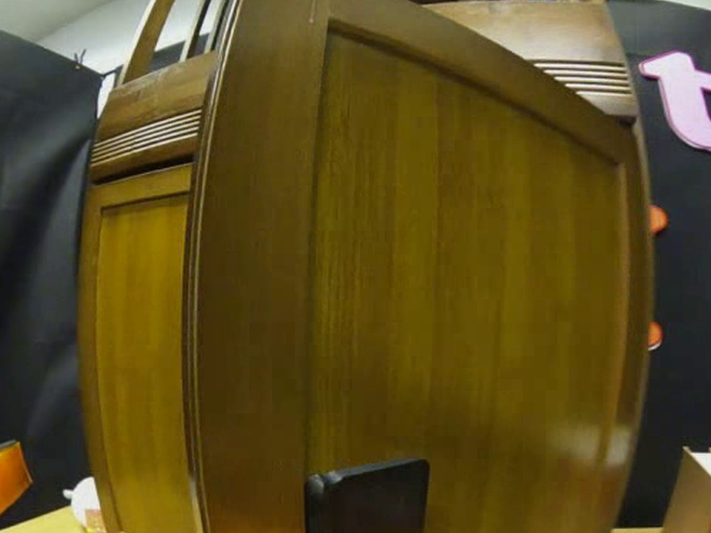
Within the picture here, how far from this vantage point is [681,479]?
414 millimetres

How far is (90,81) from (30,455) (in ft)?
4.45

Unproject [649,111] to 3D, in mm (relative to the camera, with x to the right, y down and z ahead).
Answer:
(609, -409, 779)

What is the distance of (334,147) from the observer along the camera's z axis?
0.16m

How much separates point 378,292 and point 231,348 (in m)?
0.06

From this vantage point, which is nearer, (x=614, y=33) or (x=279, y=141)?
(x=279, y=141)

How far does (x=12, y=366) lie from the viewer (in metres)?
1.03

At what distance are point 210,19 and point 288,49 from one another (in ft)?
3.05

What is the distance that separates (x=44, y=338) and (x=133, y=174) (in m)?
0.95

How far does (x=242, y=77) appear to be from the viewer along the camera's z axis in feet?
0.45

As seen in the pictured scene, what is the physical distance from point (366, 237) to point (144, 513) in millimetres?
518

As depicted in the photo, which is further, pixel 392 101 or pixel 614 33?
pixel 614 33

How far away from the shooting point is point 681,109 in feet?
2.46

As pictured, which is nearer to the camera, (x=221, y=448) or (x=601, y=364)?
(x=221, y=448)

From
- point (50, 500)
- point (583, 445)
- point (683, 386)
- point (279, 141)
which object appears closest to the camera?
point (279, 141)

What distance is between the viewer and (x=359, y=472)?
0.11 meters

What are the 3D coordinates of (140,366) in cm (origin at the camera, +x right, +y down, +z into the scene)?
(-23.6, 11.5, 44.5)

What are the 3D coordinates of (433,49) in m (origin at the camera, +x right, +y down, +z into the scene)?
(0.034, -0.115, 0.186)

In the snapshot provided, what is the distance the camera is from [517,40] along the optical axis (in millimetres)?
335

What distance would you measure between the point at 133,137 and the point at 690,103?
3.431 ft

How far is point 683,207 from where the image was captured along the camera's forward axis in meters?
0.73

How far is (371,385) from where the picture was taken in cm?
15.9

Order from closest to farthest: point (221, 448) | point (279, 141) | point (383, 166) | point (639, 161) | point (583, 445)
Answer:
point (221, 448), point (279, 141), point (383, 166), point (583, 445), point (639, 161)
